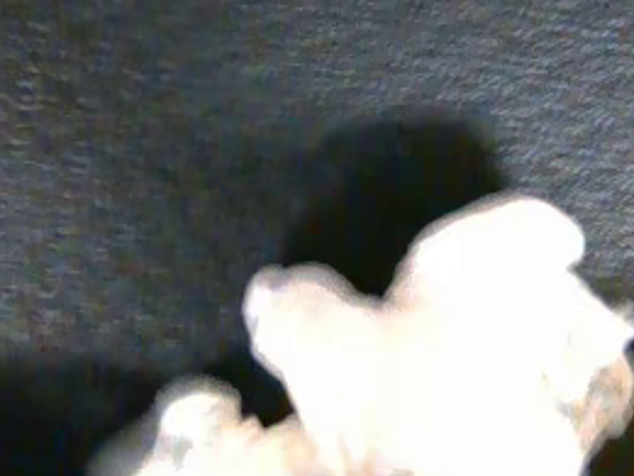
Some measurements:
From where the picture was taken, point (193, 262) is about 99 mm away.
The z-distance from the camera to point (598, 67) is 92 mm.
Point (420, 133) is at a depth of 95 mm.
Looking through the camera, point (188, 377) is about 104 mm away.
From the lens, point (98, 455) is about 107 mm away.
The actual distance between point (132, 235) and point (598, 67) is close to 59 mm.
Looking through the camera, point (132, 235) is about 98 mm away.
